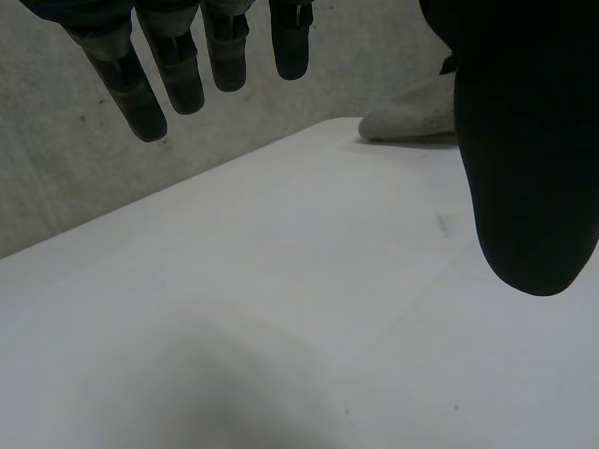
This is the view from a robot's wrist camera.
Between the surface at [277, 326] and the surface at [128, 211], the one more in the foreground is the surface at [277, 326].
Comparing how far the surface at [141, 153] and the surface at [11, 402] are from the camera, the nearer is the surface at [11, 402].
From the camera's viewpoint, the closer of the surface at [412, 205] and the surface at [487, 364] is the surface at [487, 364].
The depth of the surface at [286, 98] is 0.872 m.
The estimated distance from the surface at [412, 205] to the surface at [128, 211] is 0.448 m.
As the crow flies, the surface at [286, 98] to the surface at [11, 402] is 0.739 m.
